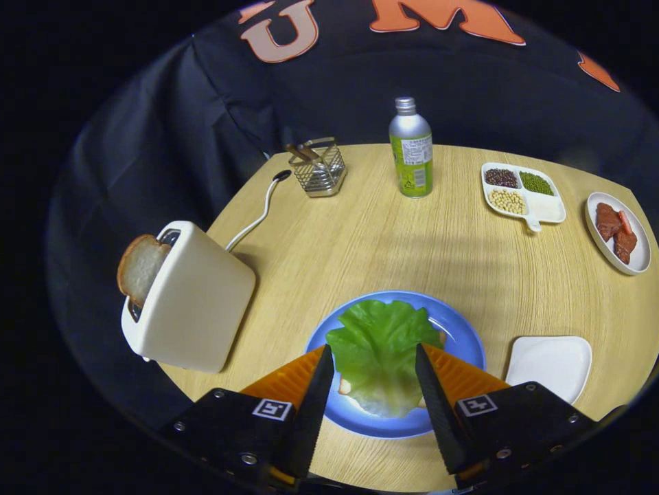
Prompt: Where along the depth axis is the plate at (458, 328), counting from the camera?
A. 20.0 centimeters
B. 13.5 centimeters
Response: A.

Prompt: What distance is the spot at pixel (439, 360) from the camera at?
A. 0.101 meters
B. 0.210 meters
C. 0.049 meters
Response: A.

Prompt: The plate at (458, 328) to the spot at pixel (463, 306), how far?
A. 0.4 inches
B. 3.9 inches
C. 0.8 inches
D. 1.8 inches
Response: D.

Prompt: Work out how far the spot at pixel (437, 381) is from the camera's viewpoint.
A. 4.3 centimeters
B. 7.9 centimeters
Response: B.

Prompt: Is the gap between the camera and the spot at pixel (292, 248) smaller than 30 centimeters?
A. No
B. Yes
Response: A.

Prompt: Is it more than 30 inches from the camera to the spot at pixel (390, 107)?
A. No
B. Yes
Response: A.

